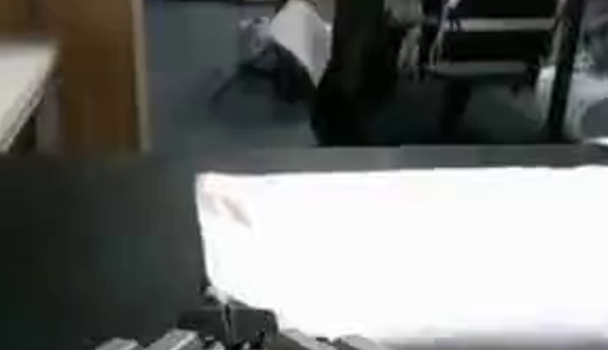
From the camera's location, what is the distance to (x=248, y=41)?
4.156 metres

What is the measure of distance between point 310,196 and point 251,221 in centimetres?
5.9

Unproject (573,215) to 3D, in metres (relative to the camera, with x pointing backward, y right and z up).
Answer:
(-0.516, 0.181, -0.027)

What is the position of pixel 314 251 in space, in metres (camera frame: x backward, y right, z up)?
(-0.455, 0.005, -0.048)

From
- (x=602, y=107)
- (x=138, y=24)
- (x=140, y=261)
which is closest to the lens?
(x=140, y=261)

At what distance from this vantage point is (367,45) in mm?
1716

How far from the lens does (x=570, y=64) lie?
2606mm

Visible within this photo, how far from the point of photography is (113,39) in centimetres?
105.1

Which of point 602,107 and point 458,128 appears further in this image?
point 602,107

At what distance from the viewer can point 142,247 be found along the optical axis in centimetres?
45.4

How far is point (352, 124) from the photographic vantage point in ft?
5.793

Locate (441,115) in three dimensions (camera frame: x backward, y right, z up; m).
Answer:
(-1.663, 0.305, 0.137)

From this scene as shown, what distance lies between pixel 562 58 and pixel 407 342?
8.029ft

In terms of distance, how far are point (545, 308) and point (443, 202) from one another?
0.437ft

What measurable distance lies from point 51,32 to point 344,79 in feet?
2.734

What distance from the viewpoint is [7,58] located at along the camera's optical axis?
95.8 centimetres

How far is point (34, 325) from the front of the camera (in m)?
0.367

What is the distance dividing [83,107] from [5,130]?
1.556ft

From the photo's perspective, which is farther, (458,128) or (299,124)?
(299,124)

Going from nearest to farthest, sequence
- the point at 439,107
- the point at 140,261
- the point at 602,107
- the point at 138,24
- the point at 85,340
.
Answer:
1. the point at 85,340
2. the point at 140,261
3. the point at 138,24
4. the point at 439,107
5. the point at 602,107

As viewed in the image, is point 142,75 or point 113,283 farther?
point 142,75

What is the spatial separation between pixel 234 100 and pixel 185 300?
3219 mm

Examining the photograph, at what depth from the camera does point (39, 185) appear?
0.532 metres
